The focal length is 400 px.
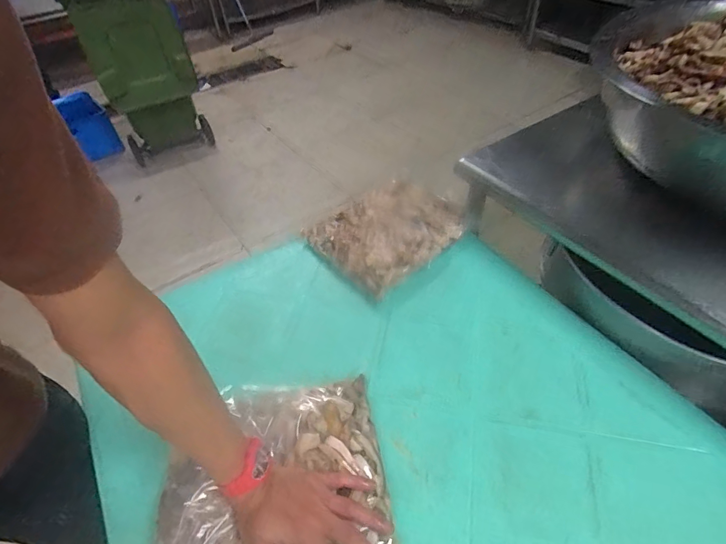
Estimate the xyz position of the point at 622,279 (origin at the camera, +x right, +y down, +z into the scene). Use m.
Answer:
(0.389, 0.012, 0.604)

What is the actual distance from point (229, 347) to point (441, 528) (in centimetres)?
44.3

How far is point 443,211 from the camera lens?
85.2 centimetres

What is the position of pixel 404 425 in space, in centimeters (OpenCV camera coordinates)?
(6.0, 22.2, 58.4)

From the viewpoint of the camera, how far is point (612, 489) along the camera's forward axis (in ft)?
1.710

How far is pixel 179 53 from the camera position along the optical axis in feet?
7.190

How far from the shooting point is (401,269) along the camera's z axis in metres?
0.735

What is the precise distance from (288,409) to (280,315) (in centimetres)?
23.3

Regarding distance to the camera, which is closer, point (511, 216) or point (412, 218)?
point (511, 216)

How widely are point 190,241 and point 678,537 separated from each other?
2063mm

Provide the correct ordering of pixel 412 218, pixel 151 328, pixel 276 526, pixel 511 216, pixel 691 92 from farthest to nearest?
pixel 412 218 → pixel 511 216 → pixel 691 92 → pixel 276 526 → pixel 151 328

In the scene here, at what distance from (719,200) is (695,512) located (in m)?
0.431

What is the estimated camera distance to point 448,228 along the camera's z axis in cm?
81.4

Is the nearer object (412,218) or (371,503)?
(371,503)

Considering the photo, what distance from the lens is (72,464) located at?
0.545m

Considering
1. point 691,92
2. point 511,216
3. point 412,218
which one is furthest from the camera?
point 412,218

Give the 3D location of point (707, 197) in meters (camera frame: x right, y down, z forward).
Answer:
(0.518, -0.113, 0.606)

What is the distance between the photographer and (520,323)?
69.3 centimetres

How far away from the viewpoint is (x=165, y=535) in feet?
1.569

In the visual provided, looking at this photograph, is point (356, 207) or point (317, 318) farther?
point (356, 207)

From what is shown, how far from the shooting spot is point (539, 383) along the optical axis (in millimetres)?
615

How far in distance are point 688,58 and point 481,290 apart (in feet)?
1.564

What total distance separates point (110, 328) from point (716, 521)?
27.42 inches
